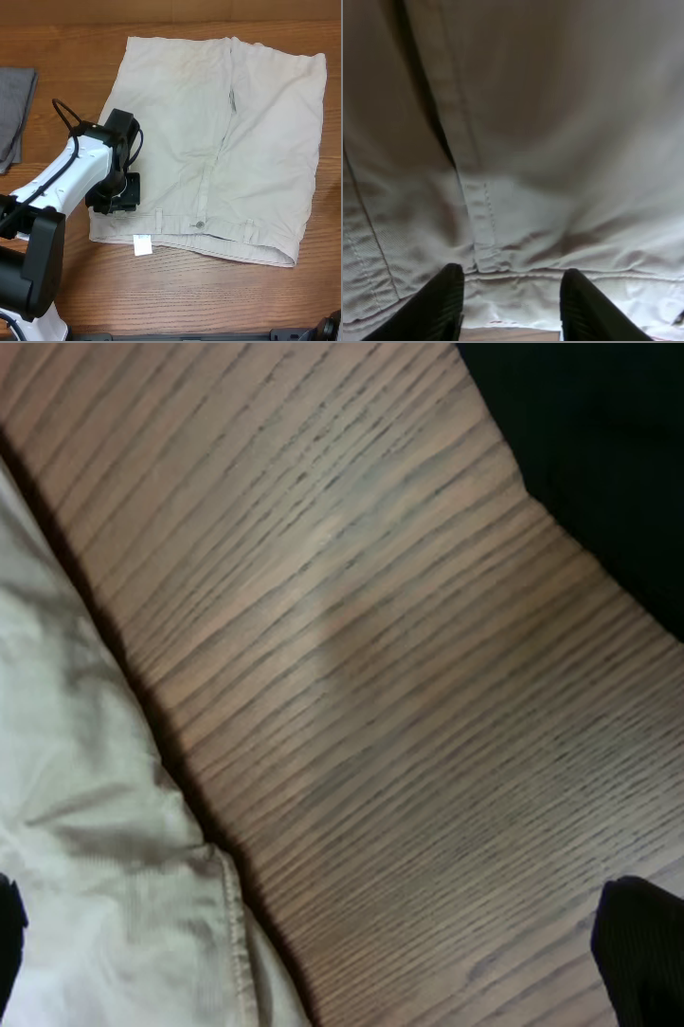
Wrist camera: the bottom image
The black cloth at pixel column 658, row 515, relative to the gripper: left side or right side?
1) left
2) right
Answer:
2
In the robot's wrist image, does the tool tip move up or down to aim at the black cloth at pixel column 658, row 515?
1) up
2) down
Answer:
1
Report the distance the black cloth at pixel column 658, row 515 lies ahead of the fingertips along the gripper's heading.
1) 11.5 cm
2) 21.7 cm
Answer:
1
